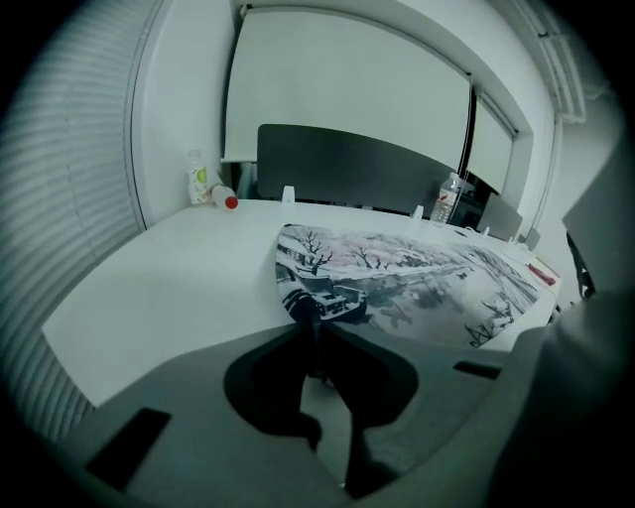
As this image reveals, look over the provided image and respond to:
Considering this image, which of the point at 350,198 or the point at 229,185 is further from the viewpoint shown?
the point at 229,185

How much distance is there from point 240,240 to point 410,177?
0.593m

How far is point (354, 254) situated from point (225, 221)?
295 millimetres

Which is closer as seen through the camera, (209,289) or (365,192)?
(209,289)

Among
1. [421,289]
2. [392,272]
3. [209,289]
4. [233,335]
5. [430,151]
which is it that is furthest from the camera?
[430,151]

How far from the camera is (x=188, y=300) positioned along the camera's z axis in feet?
0.437

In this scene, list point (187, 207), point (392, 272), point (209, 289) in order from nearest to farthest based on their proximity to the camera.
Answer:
1. point (209, 289)
2. point (392, 272)
3. point (187, 207)

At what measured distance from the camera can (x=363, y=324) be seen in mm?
138

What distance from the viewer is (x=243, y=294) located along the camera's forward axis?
0.510 ft

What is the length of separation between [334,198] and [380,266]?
349mm

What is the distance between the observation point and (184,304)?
128 millimetres

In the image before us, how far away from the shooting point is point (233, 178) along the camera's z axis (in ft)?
2.484

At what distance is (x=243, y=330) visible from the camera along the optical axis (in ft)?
0.391

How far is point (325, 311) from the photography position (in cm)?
15.0

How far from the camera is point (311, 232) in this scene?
0.309 meters

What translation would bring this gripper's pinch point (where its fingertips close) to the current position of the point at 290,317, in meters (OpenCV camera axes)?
(-0.034, 0.012, 0.030)

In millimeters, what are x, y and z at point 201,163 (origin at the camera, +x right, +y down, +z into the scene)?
(-344, -267, 346)

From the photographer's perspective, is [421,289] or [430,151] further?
[430,151]

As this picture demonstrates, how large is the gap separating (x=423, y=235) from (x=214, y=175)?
83.3 cm

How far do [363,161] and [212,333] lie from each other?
0.558m

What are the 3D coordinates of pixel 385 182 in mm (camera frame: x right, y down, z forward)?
(247, -251, 481)

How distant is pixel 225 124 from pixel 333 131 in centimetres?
46.0

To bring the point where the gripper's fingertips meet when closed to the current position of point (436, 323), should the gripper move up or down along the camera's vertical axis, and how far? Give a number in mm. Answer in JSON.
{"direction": "down", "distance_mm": 32}

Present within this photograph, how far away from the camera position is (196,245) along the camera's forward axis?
222mm

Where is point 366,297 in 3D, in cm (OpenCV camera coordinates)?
(6.0, 5.5, 17.2)

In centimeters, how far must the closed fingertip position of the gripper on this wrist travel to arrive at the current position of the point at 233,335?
8.5

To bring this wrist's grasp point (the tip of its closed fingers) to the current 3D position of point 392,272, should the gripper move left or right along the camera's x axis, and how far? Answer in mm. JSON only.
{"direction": "right", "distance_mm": 111}
